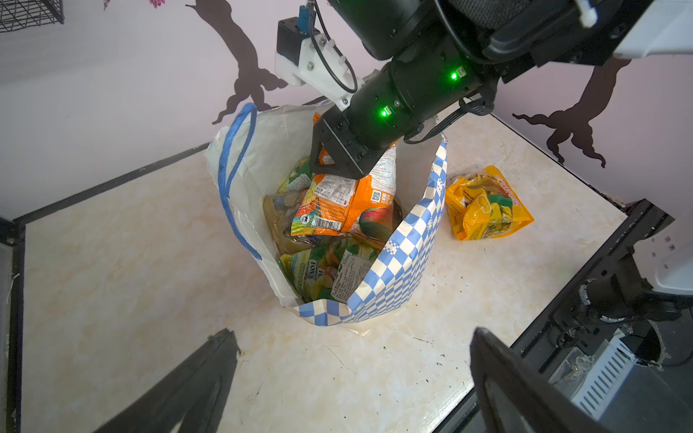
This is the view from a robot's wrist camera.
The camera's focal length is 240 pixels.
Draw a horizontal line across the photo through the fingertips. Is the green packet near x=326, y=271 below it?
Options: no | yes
no
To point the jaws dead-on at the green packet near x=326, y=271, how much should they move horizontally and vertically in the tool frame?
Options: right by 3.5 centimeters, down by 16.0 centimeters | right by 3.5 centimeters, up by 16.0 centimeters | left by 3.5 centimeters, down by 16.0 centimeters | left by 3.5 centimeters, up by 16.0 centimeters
left by 3.5 centimeters, down by 16.0 centimeters
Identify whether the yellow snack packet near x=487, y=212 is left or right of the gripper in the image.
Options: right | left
right
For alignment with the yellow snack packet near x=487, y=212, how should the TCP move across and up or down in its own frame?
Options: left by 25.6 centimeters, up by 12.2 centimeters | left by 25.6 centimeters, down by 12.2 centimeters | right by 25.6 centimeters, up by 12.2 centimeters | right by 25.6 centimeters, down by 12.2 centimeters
right by 25.6 centimeters, down by 12.2 centimeters
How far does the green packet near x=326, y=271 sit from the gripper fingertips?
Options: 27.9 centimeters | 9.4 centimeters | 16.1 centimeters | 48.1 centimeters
27.9 centimeters
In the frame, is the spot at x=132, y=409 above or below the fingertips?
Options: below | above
below
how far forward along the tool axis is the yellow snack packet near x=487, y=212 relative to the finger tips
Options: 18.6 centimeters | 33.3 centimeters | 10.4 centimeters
33.3 centimeters
